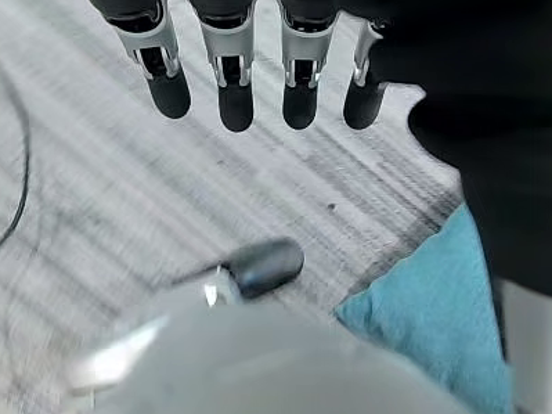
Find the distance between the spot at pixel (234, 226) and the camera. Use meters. 0.573 m.
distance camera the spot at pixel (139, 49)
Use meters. 0.148 m.
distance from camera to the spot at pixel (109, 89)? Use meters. 0.597 m.
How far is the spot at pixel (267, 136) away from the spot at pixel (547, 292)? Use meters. 0.555 m.
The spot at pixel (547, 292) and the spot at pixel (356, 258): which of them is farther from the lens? The spot at pixel (356, 258).
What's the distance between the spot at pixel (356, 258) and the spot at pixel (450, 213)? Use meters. 0.152 m.
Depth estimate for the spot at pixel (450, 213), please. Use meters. 0.610 m.
